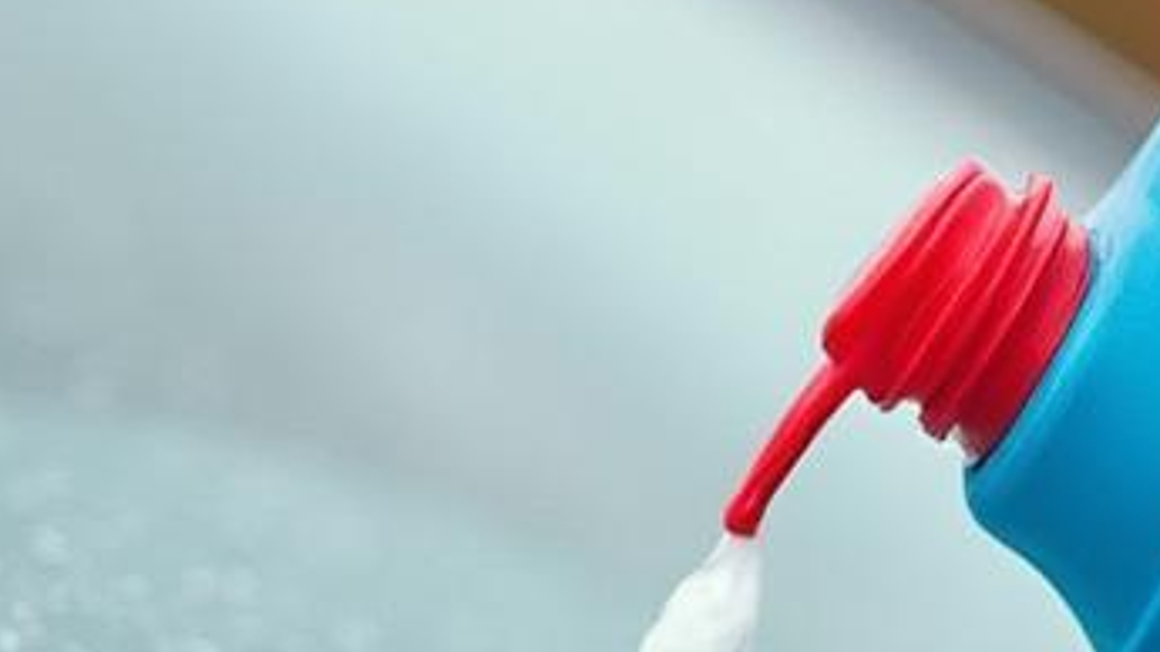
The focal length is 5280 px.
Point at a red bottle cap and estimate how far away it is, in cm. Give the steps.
Pixel: (943, 327)
Edges: (724, 525), (1064, 210)
Apparent size = √((1064 - 724)² + (525 - 210)²) = 463 px
True size ≈ 8.0 cm
Distance = focal length × true size / apparent size = 5280 × 8.0 / 463 = 91.2 cm
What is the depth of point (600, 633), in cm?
107.7
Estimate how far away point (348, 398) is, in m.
1.116
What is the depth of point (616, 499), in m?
1.135
